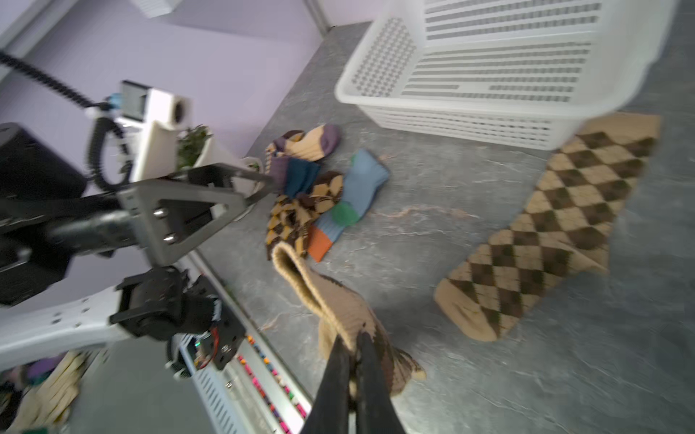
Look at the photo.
Is the camera closer to point <380, 209> than to the cream striped sock at <304, 142>? Answer yes or no.
Answer: yes
Is it point <481, 247> or point <622, 101> that's farther from the camera?
Answer: point <481, 247>
I'm trying to figure out how much farther back point <164, 346> is than point <325, 337>. Any idea? [mm] No need to be exact. Leave out the unit.
Answer: 371
So how far away from us is point <181, 46> in this picture? [mm] No need to be exact. Leave out the unit.
Answer: 544
What's the camera depth reading for point <606, 252>? [mm] No need to be exact. Leave out the unit.
Answer: 243
